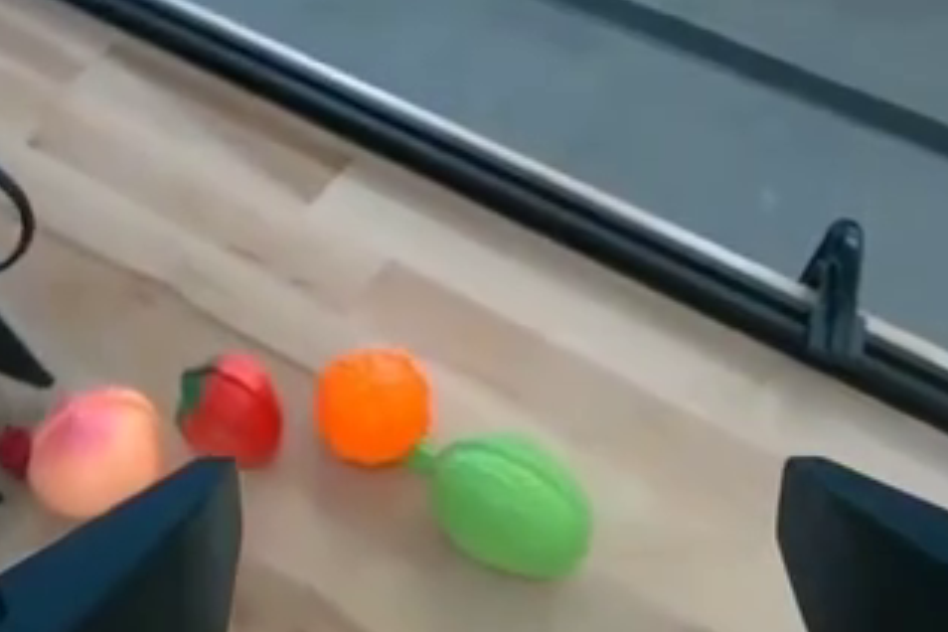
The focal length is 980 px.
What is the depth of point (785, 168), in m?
1.75
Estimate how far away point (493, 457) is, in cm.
39.4
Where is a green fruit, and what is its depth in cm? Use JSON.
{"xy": [505, 496], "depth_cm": 38.7}
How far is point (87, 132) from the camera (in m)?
0.54
